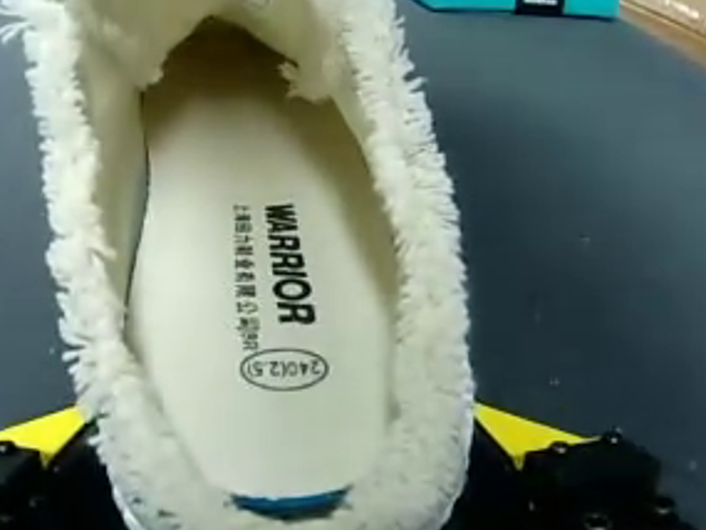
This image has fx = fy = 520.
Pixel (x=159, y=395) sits 8.4 cm from the camera.
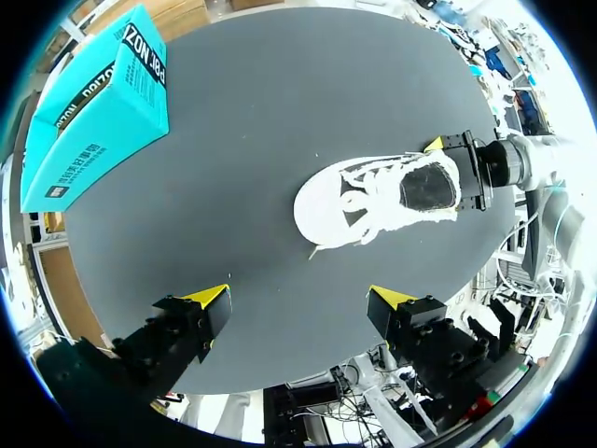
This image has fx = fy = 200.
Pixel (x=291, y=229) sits 25.1 cm from the camera.
